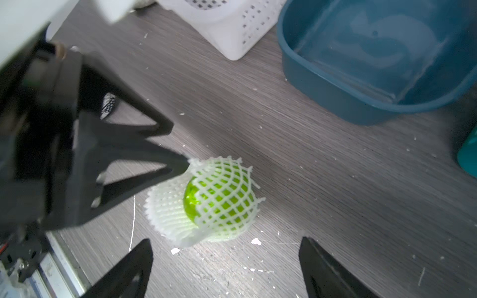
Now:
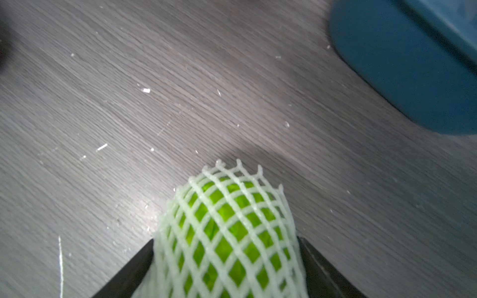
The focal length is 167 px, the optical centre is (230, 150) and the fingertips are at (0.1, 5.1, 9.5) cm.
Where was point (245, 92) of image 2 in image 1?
[235, 110]
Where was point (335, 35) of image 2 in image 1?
[286, 73]
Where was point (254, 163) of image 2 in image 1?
[240, 151]
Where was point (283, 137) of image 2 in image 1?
[257, 135]
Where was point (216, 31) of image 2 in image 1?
[220, 79]
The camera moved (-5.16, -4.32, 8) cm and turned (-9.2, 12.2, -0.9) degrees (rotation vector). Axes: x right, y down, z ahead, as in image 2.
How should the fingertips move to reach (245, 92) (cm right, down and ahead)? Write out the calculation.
Match in image 1: (235, 110)
Lens distortion: small
Without the rotation = (235, 110) rotated by (9.2, -12.2, 0.9) degrees = (199, 79)
Shift in x = 199 − 245 = -46 px
Pixels from centre = 199 − 230 = -31 px
Depth = (focal length × move right − pixels from centre × move ahead) ÷ shift = (167 × (-5.16) − (-31) × 8) ÷ (-46) = (-861.72 − (-248)) ÷ (-46) = -613.72 ÷ (-46) = 13.3 cm
Right of the camera ≈ 1.2 cm
Down from the camera ≈ -4.3 cm
From the fingertips = (right, down, depth) − fingertips = (1.2, -4.3, 13.3) − (0.1, 5.1, 9.5) = (1.1, -9.4, 3.8) cm
If I closed now, would that point be between the fingertips? no
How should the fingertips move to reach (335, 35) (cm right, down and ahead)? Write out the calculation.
Match in image 1: (286, 73)
Lens distortion: small
Without the rotation = (286, 73) rotated by (9.2, -12.2, 0.9) degrees = (253, 43)
Shift in x = 253 − 335 = -82 px
Pixels from centre = 253 − 230 = 23 px
Depth = (focal length × move right − pixels from centre × move ahead) ÷ shift = (167 × (-5.16) − 23 × 8) ÷ (-82) = (-861.72 − 184) ÷ (-82) = -1045.72 ÷ (-82) = 12.8 cm
Right of the camera ≈ 8.1 cm
Down from the camera ≈ -8.2 cm
From the fingertips = (right, down, depth) − fingertips = (8.1, -8.2, 12.8) − (0.1, 5.1, 9.5) = (8.0, -13.3, 3.3) cm
If I closed now, would that point be between the fingertips? no
